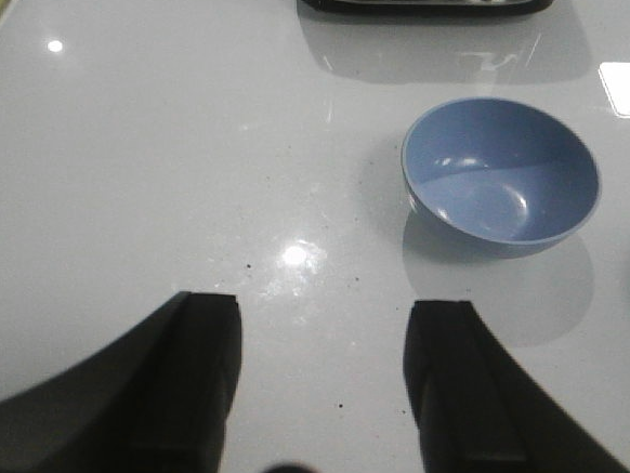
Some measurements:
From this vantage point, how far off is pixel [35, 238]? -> 0.399 meters.
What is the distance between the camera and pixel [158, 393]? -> 0.088 meters.
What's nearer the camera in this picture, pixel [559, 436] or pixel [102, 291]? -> Pixel [559, 436].
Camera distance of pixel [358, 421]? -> 0.328 meters.
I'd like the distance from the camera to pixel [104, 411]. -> 0.074 meters.
